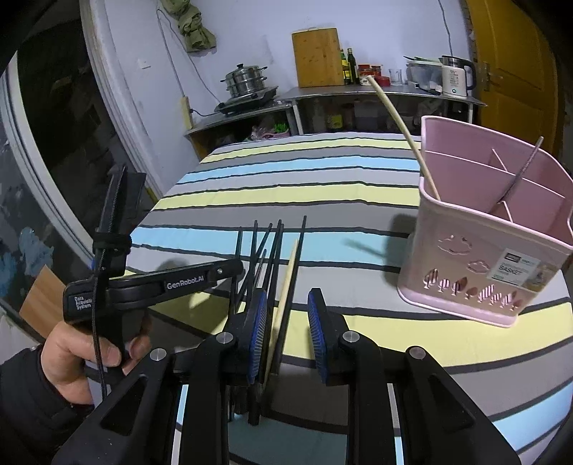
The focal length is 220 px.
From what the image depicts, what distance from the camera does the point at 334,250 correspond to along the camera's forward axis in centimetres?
23.8

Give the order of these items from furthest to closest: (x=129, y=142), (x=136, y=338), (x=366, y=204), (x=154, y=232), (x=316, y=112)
(x=316, y=112) → (x=129, y=142) → (x=154, y=232) → (x=366, y=204) → (x=136, y=338)

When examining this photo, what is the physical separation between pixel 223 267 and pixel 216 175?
32.4cm

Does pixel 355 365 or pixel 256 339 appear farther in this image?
pixel 256 339

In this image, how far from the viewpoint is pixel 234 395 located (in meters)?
0.148

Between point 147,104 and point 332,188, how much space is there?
1.255 meters

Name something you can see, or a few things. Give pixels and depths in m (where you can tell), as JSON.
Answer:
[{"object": "wooden chopstick", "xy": [286, 283], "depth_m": 0.223}, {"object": "steel counter", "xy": [358, 93], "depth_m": 0.881}, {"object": "pink utensil basket", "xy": [497, 250]}]

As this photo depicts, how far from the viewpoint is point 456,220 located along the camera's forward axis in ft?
0.336

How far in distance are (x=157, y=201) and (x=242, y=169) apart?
3.977 feet

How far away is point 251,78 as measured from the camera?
1061mm

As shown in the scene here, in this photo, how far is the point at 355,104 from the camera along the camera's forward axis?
1181mm

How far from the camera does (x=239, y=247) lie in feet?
0.919

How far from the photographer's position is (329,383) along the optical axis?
0.065m

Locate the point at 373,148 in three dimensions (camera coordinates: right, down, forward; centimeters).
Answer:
(18.1, -18.6, 39.8)

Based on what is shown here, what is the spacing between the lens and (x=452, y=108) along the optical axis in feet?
3.128

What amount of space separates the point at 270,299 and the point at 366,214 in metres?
0.157

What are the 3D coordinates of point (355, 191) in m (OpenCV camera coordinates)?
(0.101, -0.069, 0.303)

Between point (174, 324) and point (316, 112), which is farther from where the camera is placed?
point (316, 112)
